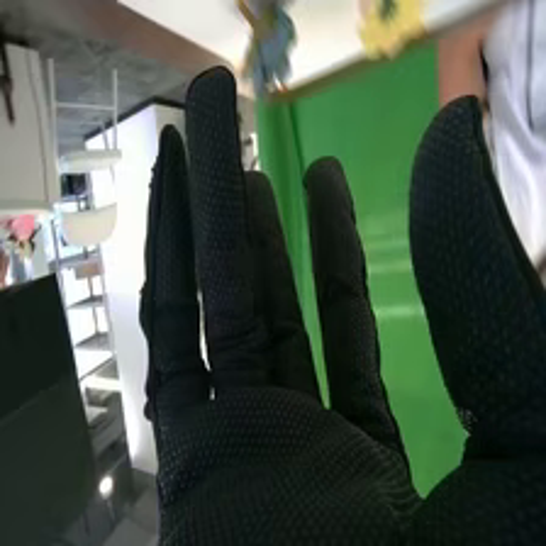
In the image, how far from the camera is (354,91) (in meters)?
1.11

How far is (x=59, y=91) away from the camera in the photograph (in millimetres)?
2261

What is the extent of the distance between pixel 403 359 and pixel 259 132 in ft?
2.91

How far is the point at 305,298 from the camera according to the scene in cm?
135.2

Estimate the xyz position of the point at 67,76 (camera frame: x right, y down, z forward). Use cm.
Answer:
(-164.3, -86.1, 214.8)

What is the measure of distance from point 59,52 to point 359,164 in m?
2.12

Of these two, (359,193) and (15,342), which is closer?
(15,342)

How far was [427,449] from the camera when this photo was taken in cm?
127.9

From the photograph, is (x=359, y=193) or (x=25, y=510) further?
(x=359, y=193)

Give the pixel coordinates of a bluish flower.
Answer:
(271, 47)

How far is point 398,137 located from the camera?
1.06 meters

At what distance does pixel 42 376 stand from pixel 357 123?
1122 millimetres

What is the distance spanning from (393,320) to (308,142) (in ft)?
1.97

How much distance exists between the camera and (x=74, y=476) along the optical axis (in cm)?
71.2

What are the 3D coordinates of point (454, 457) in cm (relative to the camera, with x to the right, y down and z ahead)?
(81.6, 47.8, 124.5)

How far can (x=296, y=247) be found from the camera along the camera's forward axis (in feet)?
4.39

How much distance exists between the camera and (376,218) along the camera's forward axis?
1151 mm

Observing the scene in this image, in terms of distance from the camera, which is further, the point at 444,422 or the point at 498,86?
the point at 444,422
